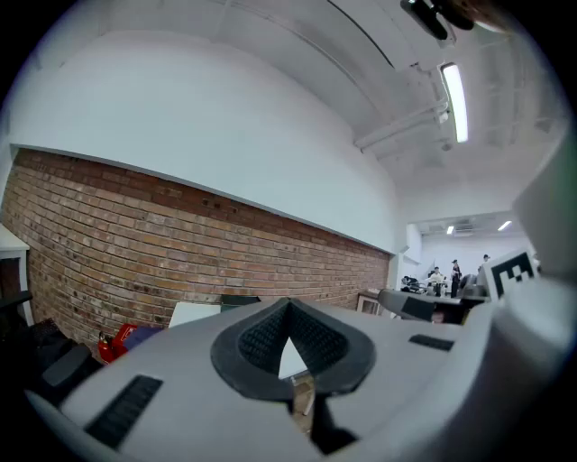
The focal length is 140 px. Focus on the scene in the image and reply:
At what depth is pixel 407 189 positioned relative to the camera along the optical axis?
2587mm

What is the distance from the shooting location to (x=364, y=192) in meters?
1.69

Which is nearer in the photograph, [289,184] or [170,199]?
[170,199]

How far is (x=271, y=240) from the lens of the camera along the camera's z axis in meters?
1.02

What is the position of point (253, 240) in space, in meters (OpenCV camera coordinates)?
(-0.242, 0.062, 0.943)

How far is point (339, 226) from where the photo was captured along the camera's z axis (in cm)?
127.7

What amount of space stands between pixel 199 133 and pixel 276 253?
3.182 ft

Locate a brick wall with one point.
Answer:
[135,238]

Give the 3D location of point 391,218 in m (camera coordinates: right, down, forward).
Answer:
(2.077, -0.259, 2.349)

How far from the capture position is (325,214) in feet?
3.86

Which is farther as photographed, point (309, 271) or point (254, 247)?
point (309, 271)

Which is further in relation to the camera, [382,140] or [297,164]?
[382,140]

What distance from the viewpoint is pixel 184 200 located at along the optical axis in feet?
2.31

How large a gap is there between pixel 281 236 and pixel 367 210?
1316 millimetres

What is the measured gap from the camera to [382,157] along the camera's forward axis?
224.1 cm

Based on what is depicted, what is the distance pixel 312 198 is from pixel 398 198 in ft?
9.80

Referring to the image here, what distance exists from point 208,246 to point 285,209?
1.831ft

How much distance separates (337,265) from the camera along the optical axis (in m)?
1.46
